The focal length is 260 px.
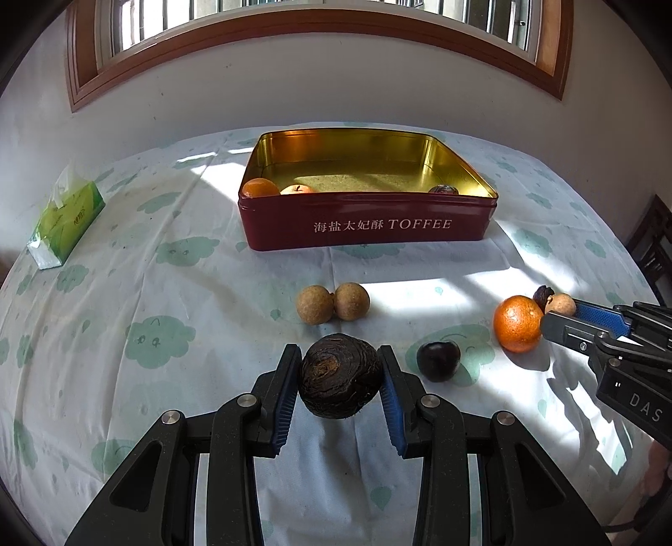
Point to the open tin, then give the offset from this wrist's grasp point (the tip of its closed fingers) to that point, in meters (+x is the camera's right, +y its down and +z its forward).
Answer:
[365, 227], offset (0.023, -0.081, 0.076)

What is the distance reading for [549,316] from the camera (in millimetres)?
119

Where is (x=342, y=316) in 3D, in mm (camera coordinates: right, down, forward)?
(3, 20, 162)

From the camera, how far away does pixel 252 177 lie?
231 millimetres

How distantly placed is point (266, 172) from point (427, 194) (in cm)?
21.1

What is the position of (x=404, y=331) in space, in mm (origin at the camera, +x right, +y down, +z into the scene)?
(45, 32, 168)

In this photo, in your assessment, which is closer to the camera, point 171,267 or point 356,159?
point 171,267

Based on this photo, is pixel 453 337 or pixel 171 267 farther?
pixel 171 267

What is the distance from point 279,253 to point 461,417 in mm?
183

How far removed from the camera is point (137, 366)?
0.137 meters

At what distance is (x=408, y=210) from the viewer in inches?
7.81

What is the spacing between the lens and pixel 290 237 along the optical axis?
0.672 ft

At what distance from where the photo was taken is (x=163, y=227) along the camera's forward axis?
0.767 feet

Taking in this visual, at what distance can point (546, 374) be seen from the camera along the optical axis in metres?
0.141

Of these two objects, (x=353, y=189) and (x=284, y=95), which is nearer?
(x=353, y=189)

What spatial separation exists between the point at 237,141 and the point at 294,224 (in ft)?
1.072

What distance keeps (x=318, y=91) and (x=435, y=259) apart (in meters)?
0.536

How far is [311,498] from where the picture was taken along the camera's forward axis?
98 millimetres
